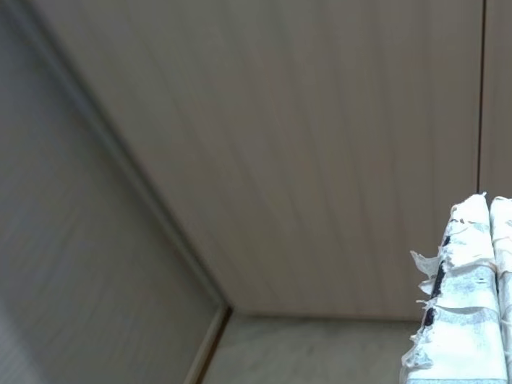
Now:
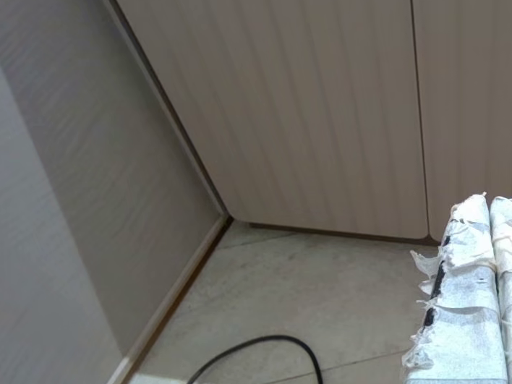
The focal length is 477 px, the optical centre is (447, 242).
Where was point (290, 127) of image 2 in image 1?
[313, 217]
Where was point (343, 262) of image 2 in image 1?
[372, 351]
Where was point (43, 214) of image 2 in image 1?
[8, 376]
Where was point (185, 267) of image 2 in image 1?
[185, 380]
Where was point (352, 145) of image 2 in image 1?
[389, 233]
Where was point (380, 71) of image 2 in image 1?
[433, 154]
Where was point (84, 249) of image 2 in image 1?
out of view
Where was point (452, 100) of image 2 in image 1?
out of view
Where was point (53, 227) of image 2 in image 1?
out of view
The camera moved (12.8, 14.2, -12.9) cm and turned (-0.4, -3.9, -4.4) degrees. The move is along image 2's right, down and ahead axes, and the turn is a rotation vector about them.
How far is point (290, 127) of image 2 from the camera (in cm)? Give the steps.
Match in image 1: (313, 217)
Lens distortion: small
With the camera's turn undone = (313, 217) rotated by (0.4, 3.9, 4.4) degrees = (350, 205)
Parallax in y = 205 - 127 = 78 px
Pixels from centre = 205 - 242 = -37 px
Depth = (focal length · move down - pixels from centre · move ahead) / parallax = (477 · 14.2 - (-37) · (-12.9)) / 78 = (6773.4 - 477.3) / 78 = 6296.1 / 78 = 80.7 cm
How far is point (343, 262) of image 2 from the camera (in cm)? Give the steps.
Match in image 1: (372, 351)
Lens distortion: small
With the camera's turn undone = (372, 351) rotated by (0.4, 3.9, 4.4) degrees = (397, 342)
Parallax in y = 342 - 262 = 80 px
Pixels from centre = 342 - 242 = 100 px
Depth = (focal length · move down - pixels from centre · move ahead) / parallax = (477 · 14.2 - 100 · (-12.9)) / 80 = (6773.4 - (-1290)) / 80 = 8063.4 / 80 = 100.8 cm
